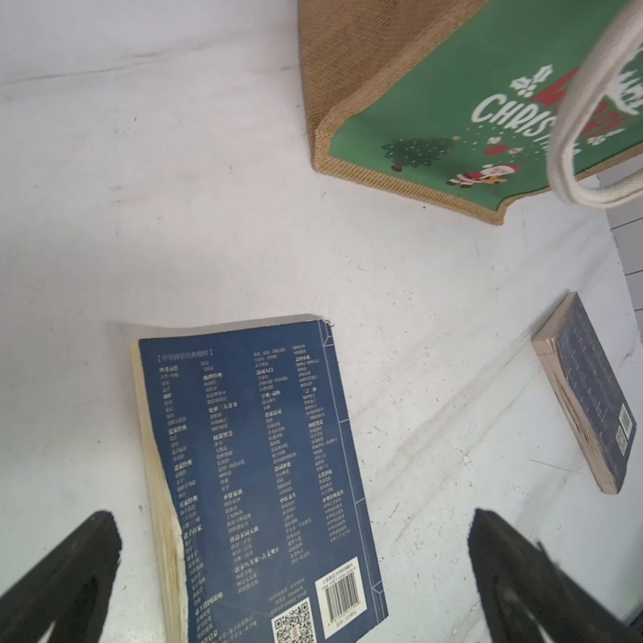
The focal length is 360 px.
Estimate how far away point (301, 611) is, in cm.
20.1
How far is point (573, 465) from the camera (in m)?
0.39
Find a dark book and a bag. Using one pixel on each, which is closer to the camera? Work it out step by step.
Dark book: at (566, 342), depth: about 39.6 cm
Bag: at (438, 83), depth: about 21.4 cm
Compare the depths: 21.4 < 39.6
Closer to the camera: bag
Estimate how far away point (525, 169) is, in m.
0.29
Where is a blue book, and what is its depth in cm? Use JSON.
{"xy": [263, 530], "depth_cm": 19.7}
